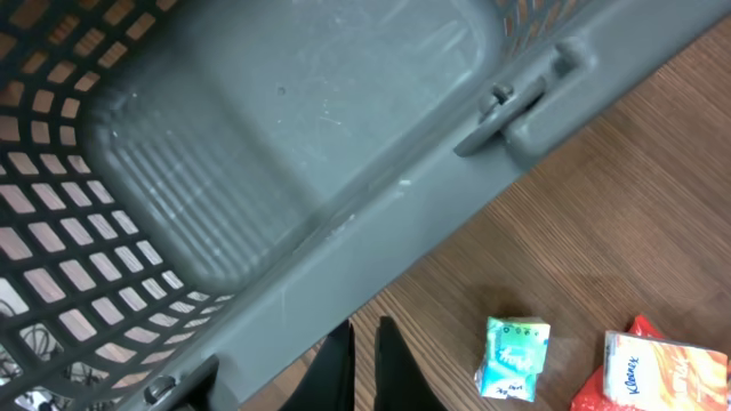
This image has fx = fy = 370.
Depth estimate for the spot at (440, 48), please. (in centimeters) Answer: Maybe 32.1 centimeters.
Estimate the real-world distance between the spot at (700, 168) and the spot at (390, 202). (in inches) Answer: Estimated: 14.7 inches.
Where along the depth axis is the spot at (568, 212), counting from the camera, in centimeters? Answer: About 33.5 centimeters from the camera.
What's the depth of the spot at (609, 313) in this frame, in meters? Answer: The spot at (609, 313) sits about 0.334 meters away.
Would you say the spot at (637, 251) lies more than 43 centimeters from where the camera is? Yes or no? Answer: no
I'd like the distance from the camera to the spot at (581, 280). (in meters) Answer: Roughly 0.336 meters from the viewpoint.
